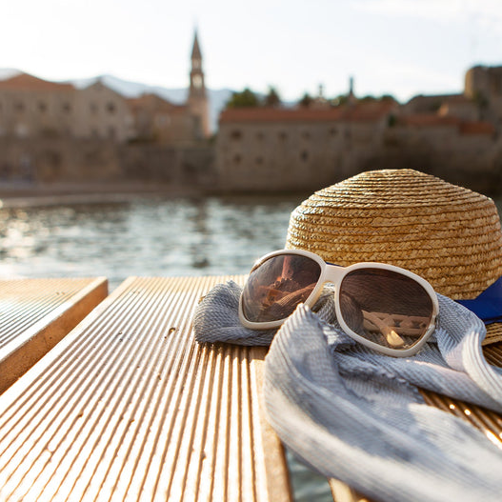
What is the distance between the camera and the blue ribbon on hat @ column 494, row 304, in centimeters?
60.5cm.
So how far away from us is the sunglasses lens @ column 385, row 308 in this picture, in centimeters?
54.3cm.
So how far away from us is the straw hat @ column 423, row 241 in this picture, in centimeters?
59.5cm.
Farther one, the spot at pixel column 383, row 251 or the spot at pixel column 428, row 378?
The spot at pixel column 383, row 251.
